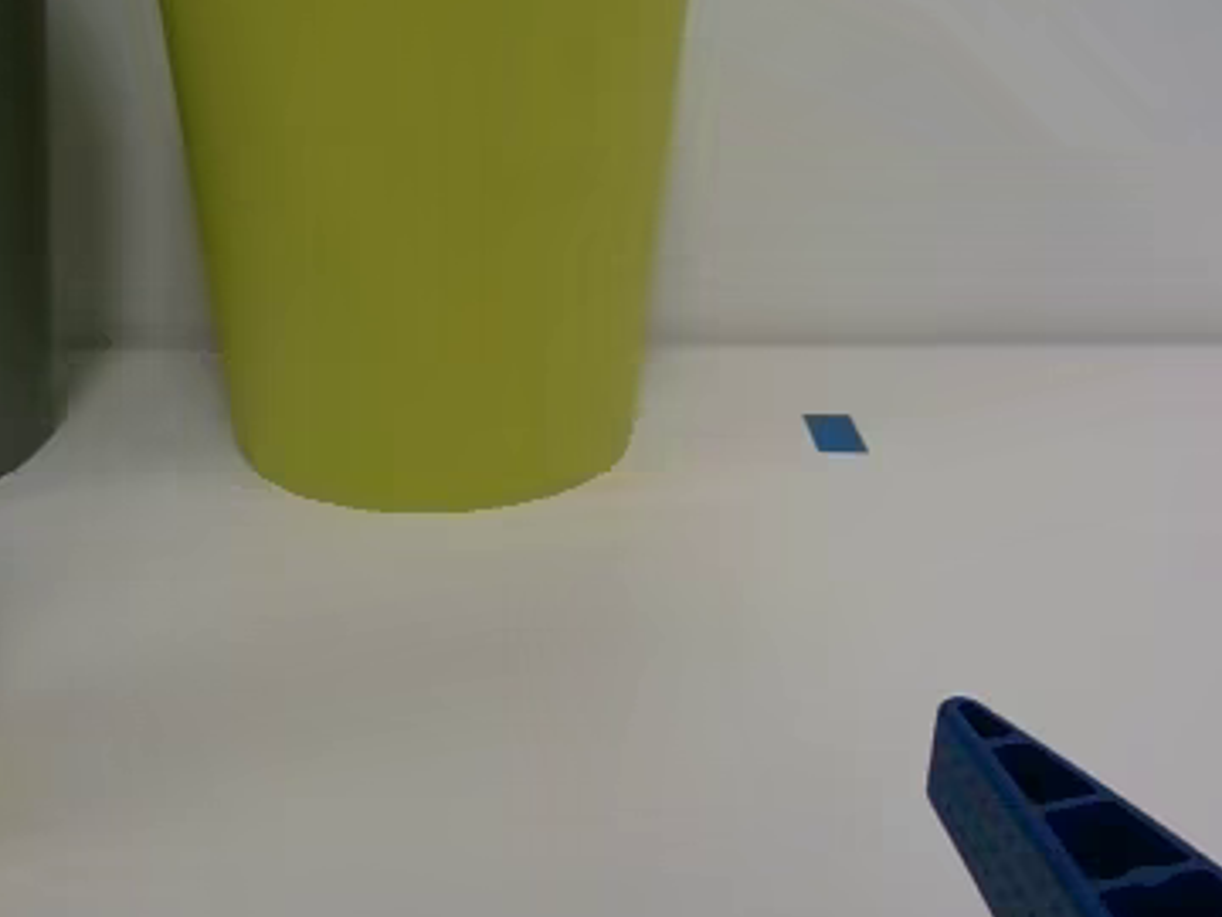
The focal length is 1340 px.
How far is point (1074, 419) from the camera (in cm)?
53.6
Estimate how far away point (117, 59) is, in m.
0.588
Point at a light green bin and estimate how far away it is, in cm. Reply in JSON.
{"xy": [429, 127], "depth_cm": 41.1}
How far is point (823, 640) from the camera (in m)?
0.386
